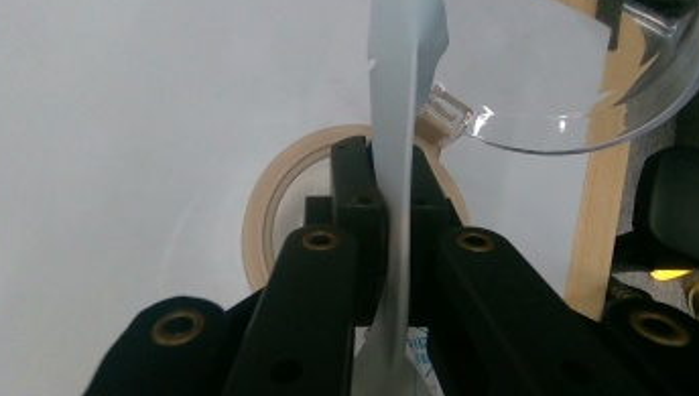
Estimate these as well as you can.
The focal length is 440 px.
**whats closer to the camera the beige tape roll seen at x=263, y=216 or the point at x=643, y=191**
beige tape roll seen at x=263, y=216

**Is the point at x=124, y=84 more distant from the camera than 0.4 m?**
No.

**Looking at this photo, what's the depth of the point at x=39, y=252, in m? Round it. Digits only.**
0.21

